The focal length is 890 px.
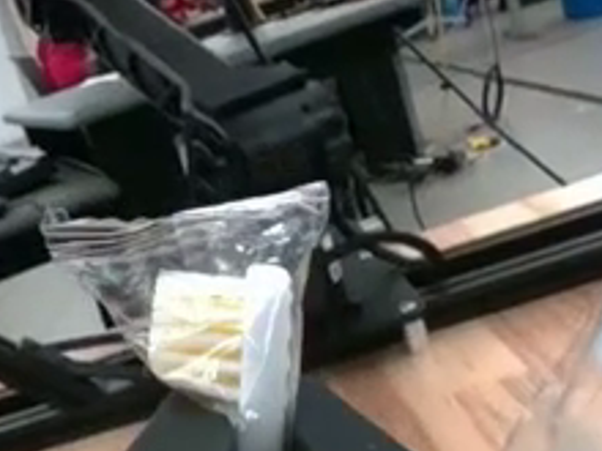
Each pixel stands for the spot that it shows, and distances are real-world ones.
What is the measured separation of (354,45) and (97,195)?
0.348 m

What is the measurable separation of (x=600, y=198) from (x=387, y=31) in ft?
1.713

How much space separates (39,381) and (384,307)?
0.667ft

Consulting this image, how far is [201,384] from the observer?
94mm

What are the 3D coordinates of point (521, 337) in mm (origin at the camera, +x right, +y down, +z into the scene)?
(113, 59, 486)

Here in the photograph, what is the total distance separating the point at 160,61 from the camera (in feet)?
1.732

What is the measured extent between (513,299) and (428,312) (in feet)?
0.157

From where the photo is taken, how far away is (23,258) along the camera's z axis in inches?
35.49

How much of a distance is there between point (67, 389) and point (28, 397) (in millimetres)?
24

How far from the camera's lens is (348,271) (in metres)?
0.556

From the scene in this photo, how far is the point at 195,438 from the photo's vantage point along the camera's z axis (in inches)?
3.30

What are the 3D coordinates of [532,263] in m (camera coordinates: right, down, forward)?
(0.129, 0.023, 0.532)

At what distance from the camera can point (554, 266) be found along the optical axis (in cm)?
52.7

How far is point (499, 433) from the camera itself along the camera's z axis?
15.79 inches

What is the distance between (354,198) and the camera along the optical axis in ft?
1.804

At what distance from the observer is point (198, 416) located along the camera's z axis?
9.0 cm

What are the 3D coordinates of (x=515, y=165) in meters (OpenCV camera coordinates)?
(0.857, -0.241, 3.802)
